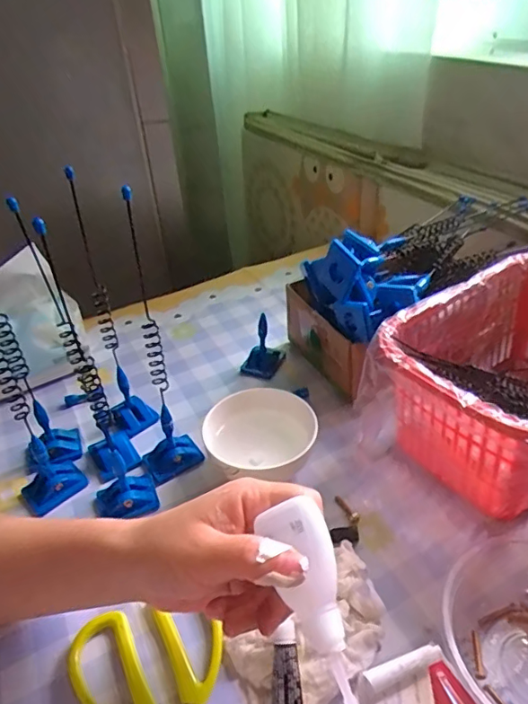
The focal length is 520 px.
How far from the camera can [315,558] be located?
0.768ft

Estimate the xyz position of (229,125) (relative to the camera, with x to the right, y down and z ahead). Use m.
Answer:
(-0.078, -0.510, 1.162)

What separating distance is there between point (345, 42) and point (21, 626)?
0.830m

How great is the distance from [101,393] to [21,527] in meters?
0.204

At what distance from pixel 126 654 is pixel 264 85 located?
1063mm

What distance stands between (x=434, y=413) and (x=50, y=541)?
0.260 meters

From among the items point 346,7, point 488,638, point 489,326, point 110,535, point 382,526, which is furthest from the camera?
point 346,7

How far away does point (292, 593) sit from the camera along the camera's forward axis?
0.761 ft

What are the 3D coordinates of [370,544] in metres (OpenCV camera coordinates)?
(0.076, 0.137, 0.367)

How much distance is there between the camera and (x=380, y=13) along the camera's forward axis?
2.466ft

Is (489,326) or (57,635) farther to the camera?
(489,326)

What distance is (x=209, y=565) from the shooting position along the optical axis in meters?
0.238

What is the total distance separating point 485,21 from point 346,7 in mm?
195

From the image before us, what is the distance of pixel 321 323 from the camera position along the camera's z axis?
1.579 feet

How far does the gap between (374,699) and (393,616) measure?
62 mm

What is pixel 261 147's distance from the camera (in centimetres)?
92.6

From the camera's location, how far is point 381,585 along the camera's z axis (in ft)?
1.125

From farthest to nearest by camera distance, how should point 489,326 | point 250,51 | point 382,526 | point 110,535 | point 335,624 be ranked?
point 250,51 > point 489,326 > point 382,526 > point 110,535 > point 335,624

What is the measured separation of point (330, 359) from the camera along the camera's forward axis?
0.484 metres

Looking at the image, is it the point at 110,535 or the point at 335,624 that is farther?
the point at 110,535

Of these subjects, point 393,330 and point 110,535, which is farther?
point 393,330

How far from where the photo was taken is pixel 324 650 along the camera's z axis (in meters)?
0.222

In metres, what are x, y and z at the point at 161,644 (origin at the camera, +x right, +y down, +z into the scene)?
(-0.065, 0.185, 0.327)
